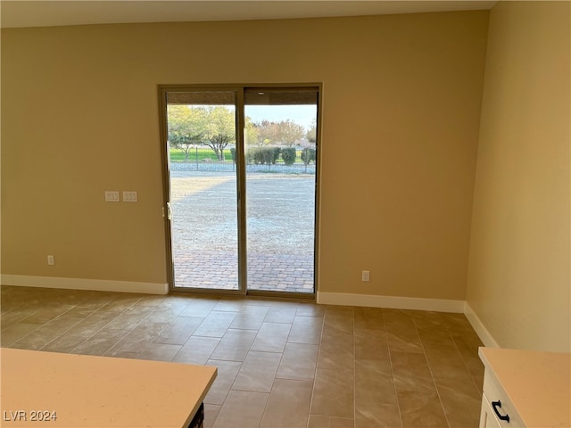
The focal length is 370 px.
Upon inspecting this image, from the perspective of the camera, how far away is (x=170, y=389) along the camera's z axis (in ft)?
3.61

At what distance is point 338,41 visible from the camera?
3.57 m

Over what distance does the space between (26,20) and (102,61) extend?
0.81m

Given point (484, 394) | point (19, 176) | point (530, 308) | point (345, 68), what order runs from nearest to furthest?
1. point (484, 394)
2. point (530, 308)
3. point (345, 68)
4. point (19, 176)

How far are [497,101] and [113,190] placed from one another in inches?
154

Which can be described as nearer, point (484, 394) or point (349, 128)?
point (484, 394)

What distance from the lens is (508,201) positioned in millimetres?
2809

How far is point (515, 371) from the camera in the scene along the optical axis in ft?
4.04

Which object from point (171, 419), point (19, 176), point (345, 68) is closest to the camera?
point (171, 419)

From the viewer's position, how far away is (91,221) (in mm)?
4250

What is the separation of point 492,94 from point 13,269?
554 centimetres

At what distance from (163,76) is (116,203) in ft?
4.94

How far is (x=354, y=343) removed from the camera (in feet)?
10.4

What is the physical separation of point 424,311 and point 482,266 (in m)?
0.80

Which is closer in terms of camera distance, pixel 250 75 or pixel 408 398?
pixel 408 398

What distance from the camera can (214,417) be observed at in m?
2.26

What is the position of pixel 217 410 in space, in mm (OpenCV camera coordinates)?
(-430, 1239, 2320)

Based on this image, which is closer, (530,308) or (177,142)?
(530,308)

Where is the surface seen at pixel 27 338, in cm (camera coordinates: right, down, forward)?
(-226, 109, 322)

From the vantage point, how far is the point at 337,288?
3.98 metres

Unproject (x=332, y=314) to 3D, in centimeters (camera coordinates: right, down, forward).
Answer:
(48, 102, 374)

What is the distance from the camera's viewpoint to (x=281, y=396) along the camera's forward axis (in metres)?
2.46

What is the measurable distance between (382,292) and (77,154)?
368 cm
